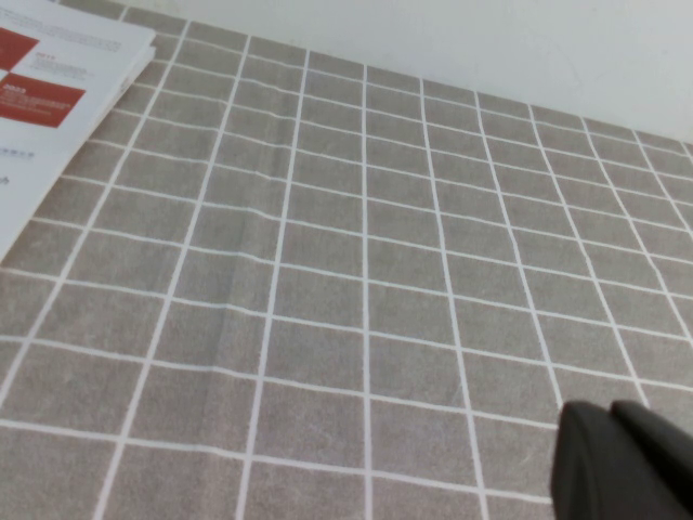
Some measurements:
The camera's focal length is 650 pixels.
In this image, the depth of the point at (602, 497) is roughly 8 cm.
Between the point at (381, 477) and the point at (595, 296), the one lying at greater depth is the point at (595, 296).
From the look of it, the point at (26, 114) is 38 cm from the camera.
Of the point at (507, 78) and the point at (256, 418), nearest the camera position is the point at (256, 418).
